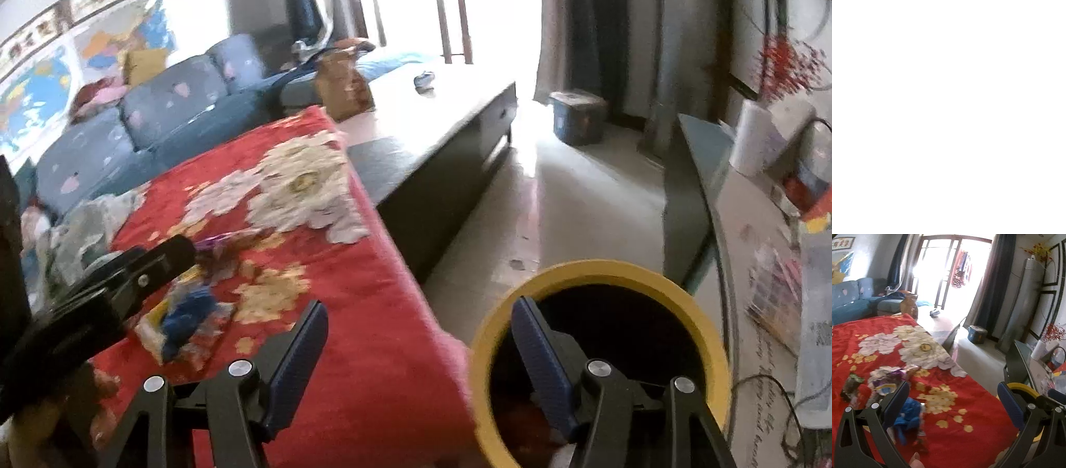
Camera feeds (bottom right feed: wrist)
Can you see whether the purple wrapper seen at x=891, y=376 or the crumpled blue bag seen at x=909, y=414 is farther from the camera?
the purple wrapper

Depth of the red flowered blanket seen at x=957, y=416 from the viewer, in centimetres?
18.9 centimetres

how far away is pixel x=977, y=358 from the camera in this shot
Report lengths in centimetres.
147.5 centimetres

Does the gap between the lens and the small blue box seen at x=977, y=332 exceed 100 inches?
nope

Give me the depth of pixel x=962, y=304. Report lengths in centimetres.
251.7 centimetres

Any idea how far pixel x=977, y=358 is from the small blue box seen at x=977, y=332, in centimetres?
50.2 centimetres

